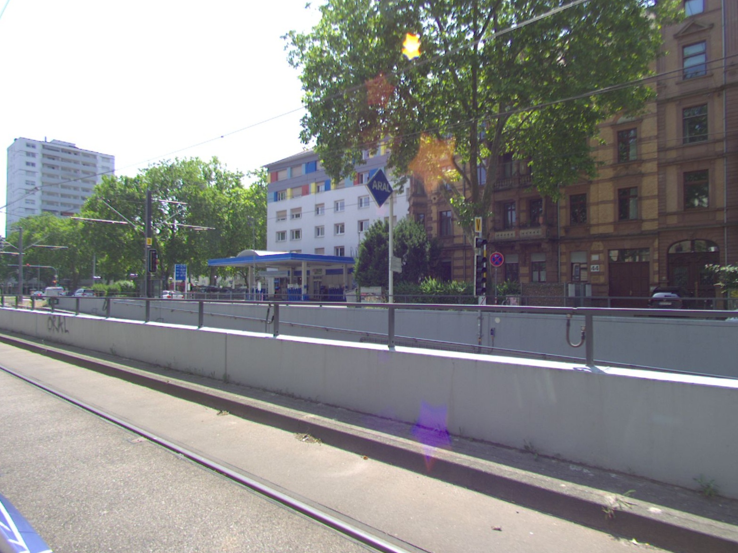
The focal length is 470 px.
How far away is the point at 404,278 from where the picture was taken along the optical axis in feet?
108

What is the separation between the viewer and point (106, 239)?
64815 mm

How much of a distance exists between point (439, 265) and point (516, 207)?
6.60 metres

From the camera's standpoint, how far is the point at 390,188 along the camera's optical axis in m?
26.0

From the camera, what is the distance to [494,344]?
12.5 m

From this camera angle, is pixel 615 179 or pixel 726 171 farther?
pixel 615 179

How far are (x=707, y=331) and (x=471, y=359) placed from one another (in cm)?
551

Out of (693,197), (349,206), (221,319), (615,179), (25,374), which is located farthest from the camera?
(349,206)

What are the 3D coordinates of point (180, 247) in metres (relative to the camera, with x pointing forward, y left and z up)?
(71.56, 28.42, 4.20)

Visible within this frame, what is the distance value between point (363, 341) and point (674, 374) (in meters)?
8.90

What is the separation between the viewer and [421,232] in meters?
32.9

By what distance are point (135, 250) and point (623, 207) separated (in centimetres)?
5971

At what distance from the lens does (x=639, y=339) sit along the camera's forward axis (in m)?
10.2

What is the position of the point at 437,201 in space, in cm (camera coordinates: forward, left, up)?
(3728, -549, 578)

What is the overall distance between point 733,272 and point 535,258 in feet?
41.8

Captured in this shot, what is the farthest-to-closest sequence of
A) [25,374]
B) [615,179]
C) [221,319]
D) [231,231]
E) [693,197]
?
[231,231]
[693,197]
[615,179]
[221,319]
[25,374]

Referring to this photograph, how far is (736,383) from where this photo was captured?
29.8 ft

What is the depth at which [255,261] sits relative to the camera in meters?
50.6

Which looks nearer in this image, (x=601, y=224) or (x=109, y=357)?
(x=109, y=357)

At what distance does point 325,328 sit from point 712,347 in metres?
11.5

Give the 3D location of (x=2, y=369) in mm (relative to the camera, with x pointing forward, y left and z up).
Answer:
(9087, 6990, -1726)

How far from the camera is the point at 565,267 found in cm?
3082
